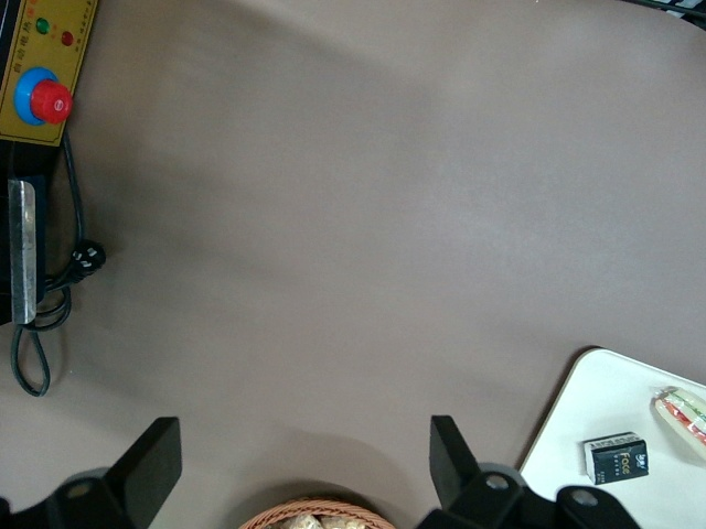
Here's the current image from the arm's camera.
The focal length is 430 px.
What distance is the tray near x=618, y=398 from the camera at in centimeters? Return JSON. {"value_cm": 53.7}
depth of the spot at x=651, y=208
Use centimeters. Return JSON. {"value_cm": 50.2}
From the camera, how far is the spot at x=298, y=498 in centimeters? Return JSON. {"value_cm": 56.2}
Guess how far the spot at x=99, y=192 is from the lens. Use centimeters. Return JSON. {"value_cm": 51.8}
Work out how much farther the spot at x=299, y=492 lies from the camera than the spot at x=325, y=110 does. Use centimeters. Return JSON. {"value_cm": 7.9}
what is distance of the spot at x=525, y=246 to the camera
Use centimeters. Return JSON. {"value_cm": 51.2}
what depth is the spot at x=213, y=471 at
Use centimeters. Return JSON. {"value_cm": 57.4}
